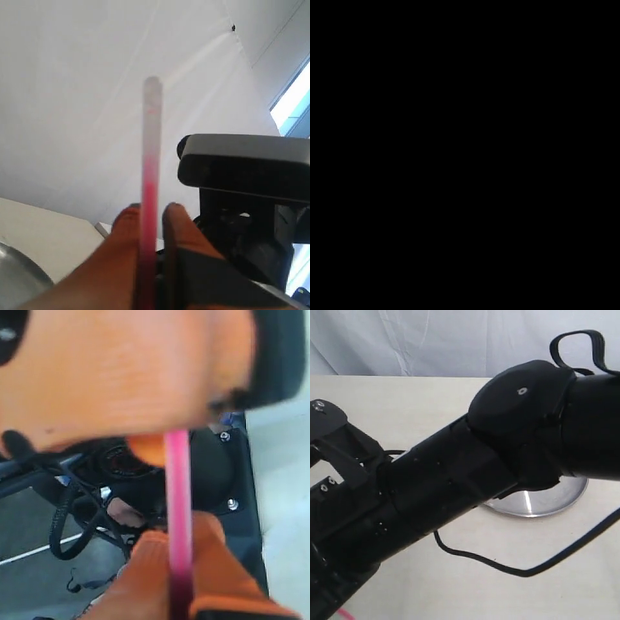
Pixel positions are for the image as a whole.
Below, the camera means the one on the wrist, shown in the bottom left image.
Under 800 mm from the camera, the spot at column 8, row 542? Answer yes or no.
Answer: No
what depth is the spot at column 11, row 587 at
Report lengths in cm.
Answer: About 164.1 cm
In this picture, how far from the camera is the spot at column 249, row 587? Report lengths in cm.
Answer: About 8.1 cm
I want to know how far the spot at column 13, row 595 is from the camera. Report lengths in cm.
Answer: About 161.3 cm
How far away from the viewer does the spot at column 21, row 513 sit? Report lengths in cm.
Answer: About 183.4 cm
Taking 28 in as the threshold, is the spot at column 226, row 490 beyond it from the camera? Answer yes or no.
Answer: No
